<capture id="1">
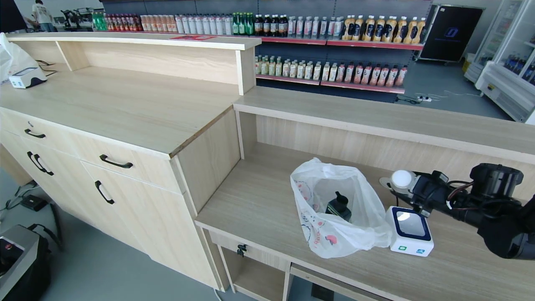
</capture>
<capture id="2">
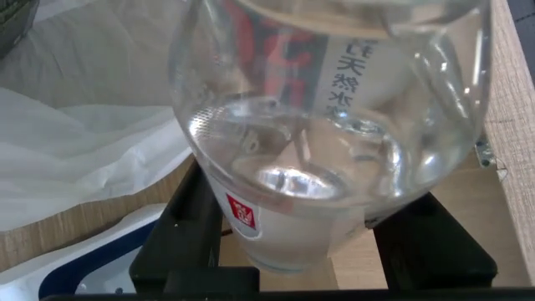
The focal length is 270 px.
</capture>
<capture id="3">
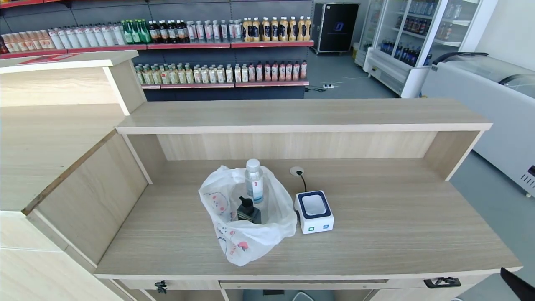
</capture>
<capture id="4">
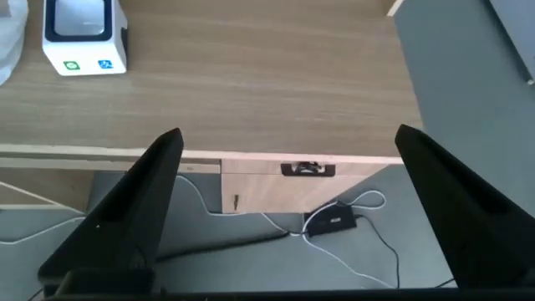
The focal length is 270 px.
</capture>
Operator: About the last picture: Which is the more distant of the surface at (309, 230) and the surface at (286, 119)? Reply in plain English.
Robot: That's the surface at (309, 230).
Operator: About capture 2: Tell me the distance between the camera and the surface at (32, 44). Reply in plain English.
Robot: About 20.1 cm from the camera.
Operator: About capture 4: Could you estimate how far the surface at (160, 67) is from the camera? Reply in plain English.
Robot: 44.2 cm from the camera.
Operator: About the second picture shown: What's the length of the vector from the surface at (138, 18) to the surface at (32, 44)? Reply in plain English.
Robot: 9.3 cm or so.
